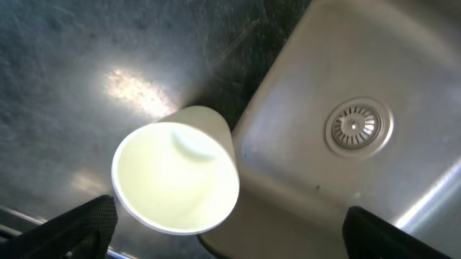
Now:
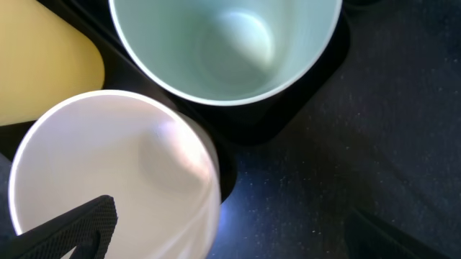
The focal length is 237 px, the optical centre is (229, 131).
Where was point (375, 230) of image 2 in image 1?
on the gripper
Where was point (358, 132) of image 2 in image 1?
out of view
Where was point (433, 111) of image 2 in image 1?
out of view
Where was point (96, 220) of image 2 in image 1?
on the gripper
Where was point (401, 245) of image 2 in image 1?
on the gripper
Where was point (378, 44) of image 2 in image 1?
out of view
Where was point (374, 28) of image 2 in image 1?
out of view
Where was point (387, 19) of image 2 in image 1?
out of view
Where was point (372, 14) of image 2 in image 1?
out of view
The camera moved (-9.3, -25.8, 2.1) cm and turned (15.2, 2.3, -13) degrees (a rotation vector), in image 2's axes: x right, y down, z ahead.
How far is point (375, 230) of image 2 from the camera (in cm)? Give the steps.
Match in image 1: it moves with the camera, so can't triangulate
Depth: about 7.7 cm
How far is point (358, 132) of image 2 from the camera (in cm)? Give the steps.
Match in image 1: out of view, so can't triangulate
Depth: about 15.9 cm
